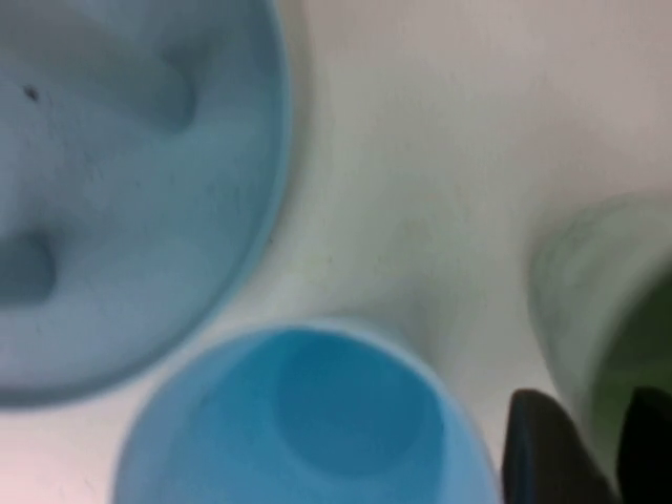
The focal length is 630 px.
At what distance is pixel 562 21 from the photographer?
0.699ft

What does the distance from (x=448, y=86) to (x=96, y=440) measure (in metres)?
0.175

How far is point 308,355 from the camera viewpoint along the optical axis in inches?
8.67

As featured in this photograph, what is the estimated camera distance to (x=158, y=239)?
0.728 ft

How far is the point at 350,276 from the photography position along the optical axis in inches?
8.69

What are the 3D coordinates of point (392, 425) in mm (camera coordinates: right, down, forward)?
(20, 54, 217)

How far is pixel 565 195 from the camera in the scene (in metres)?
0.215

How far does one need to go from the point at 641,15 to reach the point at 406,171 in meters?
0.092

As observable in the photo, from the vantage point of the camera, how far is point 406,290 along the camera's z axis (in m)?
0.220

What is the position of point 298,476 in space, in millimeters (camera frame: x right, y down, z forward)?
(-12, 70, 211)

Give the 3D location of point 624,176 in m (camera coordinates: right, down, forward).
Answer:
(0.096, -0.029, 0.213)

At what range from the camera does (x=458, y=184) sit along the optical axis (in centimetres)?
21.7

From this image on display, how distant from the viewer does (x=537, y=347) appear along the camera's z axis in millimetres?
218

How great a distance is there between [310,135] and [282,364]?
0.079 meters

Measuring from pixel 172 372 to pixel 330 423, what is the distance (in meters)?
0.057

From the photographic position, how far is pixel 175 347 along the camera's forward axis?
22.1cm

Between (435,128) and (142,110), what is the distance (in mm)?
95

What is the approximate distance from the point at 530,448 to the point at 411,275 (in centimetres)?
12.9
